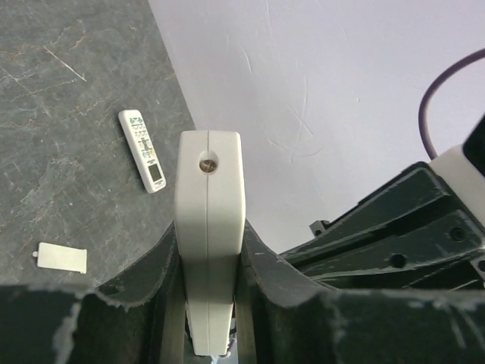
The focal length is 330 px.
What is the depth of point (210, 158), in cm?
10.5
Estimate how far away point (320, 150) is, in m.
0.768
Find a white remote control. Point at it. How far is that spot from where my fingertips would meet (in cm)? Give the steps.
Where the fingertips would meet: pixel (210, 224), depth ≈ 14.9 cm
White remote control: pixel (130, 117), depth ≈ 49.5 cm
Forward = object depth - fingertip depth = 49.5 - 14.9 = 34.6 cm
Right of the fingertips ≈ -12.6 cm
Down from the fingertips ≈ -11.7 cm
Distance = sqrt(forward^2 + right^2 + down^2) = sqrt(34.6^2 + (-12.6)^2 + (-11.7)^2) = 38.6 cm
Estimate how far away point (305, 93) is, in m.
0.743
